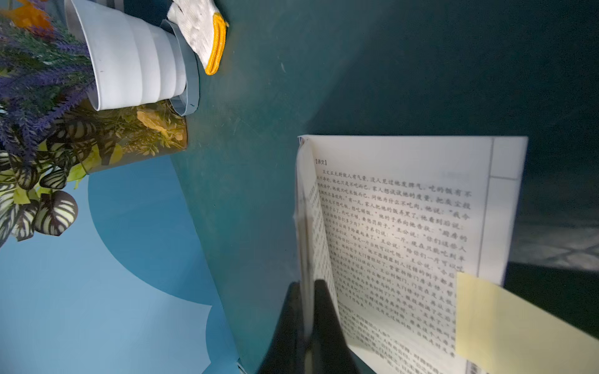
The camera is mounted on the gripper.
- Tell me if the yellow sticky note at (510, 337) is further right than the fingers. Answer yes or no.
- Yes.
